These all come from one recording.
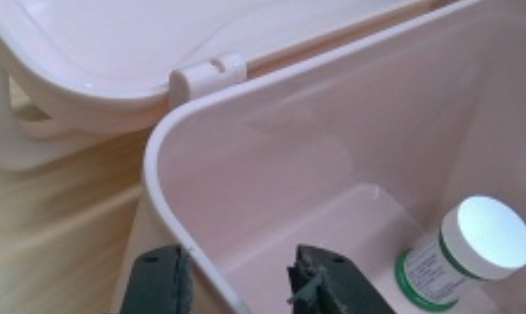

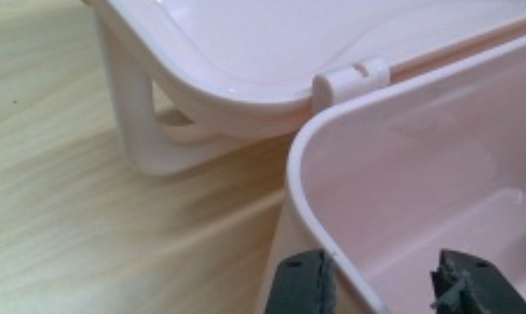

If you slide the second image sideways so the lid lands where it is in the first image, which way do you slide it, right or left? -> left
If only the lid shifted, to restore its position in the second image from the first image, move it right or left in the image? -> right
